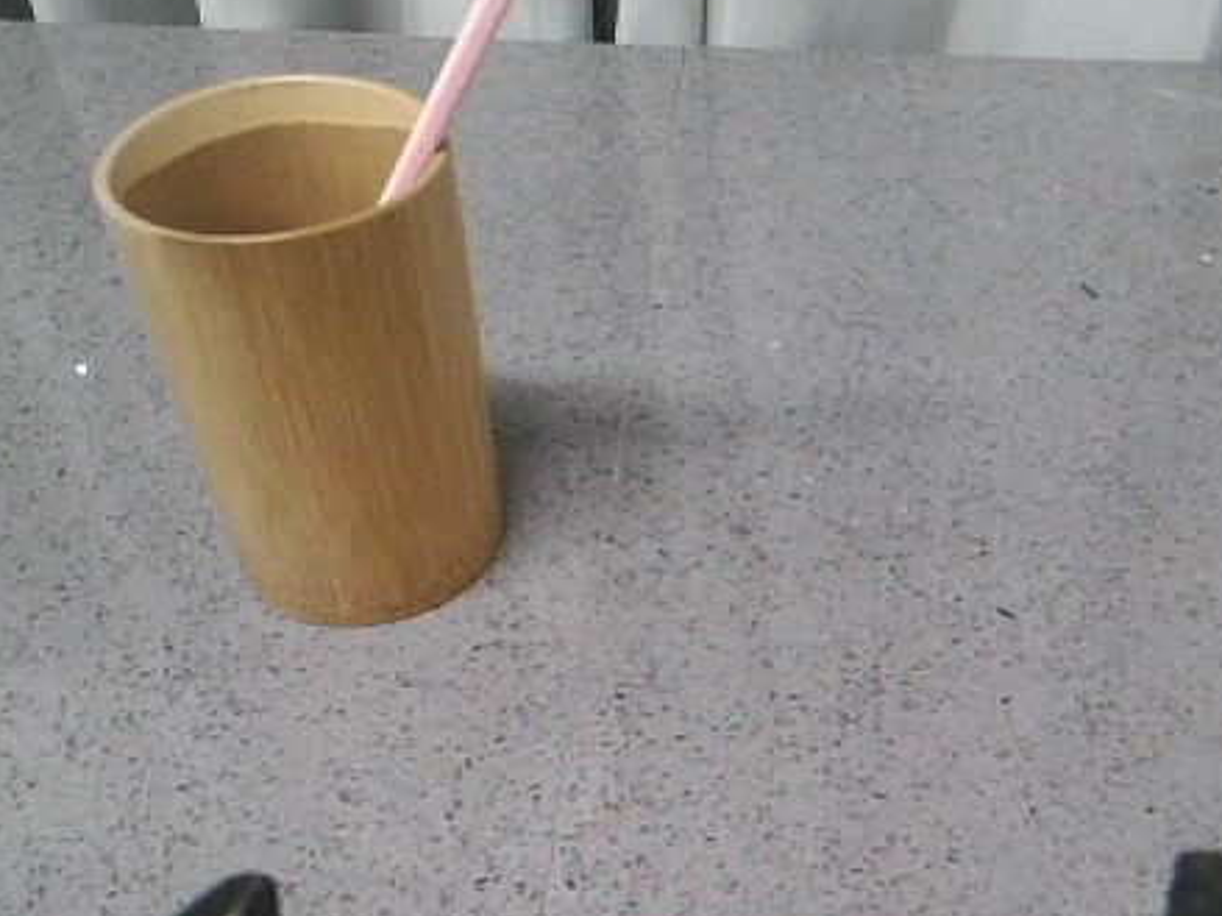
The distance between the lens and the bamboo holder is 312 mm.
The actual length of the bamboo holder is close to 146 mm.
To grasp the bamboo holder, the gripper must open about 77 mm.
